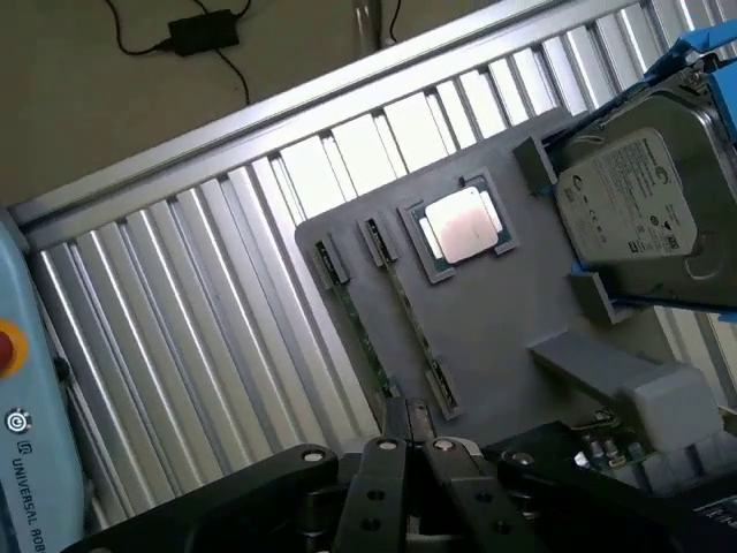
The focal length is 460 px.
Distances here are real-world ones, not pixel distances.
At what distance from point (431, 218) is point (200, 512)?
9.64 inches

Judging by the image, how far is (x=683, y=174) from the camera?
0.605ft

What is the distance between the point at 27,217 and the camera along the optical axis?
32.7cm

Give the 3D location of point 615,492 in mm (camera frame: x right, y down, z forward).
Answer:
(48, 41, 87)

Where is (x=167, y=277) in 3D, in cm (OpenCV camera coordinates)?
(-14.7, -0.4, 33.1)

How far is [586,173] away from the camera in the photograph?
0.829 ft

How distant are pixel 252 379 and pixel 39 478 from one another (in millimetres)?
149

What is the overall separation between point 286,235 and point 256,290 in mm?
46

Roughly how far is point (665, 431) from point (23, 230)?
1.357 ft

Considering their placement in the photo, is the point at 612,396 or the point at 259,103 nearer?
the point at 612,396

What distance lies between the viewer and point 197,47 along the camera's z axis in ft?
3.814

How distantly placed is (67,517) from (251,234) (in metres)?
0.227

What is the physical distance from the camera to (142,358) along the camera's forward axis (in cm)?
33.3

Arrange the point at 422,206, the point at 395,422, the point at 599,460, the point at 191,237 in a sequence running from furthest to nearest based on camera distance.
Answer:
the point at 191,237, the point at 422,206, the point at 599,460, the point at 395,422

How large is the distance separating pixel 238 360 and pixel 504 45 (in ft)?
0.967

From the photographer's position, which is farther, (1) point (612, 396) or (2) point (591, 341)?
(2) point (591, 341)

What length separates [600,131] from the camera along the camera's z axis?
8.95 inches

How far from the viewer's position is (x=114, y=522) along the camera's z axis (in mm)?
336

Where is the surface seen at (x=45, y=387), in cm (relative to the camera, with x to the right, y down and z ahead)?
(-21.0, 6.9, 29.3)

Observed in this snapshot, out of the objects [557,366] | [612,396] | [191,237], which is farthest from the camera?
[191,237]

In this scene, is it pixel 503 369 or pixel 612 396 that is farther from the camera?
pixel 503 369

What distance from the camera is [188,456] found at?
33.4 cm

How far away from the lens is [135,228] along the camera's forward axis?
33.0cm
